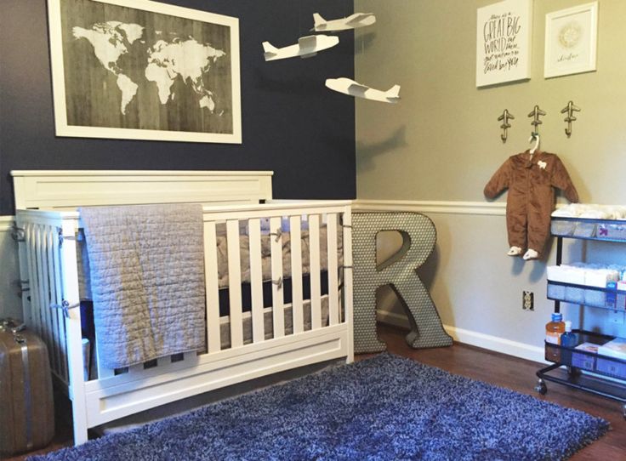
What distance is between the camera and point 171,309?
206cm

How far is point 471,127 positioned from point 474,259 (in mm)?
776

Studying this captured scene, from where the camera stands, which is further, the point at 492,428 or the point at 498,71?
the point at 498,71

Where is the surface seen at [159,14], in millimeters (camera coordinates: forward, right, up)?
(2791, -821, 1152)

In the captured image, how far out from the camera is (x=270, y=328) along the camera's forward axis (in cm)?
247

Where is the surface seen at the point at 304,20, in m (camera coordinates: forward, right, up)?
(3.47, -0.05, 1.39)

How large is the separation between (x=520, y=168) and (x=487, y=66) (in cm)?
62

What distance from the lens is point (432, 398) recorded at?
227 centimetres

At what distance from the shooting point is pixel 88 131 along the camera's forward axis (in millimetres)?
2613

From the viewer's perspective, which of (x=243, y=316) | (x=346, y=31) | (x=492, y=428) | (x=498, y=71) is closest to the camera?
(x=492, y=428)

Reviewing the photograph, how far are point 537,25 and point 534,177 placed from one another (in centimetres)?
78

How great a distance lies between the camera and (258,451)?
1.84 m

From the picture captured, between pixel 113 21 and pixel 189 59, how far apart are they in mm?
426

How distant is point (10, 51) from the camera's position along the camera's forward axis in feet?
7.84

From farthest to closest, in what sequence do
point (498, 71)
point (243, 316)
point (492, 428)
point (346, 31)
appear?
1. point (346, 31)
2. point (498, 71)
3. point (243, 316)
4. point (492, 428)

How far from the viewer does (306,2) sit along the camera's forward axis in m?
3.46

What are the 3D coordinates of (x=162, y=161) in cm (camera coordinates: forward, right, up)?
(288, -83, 38)

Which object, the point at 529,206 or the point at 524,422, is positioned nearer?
the point at 524,422

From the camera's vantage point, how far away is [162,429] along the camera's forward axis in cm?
203

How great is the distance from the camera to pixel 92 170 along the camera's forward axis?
263cm

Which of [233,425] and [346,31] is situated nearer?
[233,425]

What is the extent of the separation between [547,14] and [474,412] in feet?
6.44

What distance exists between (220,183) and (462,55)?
1598 mm
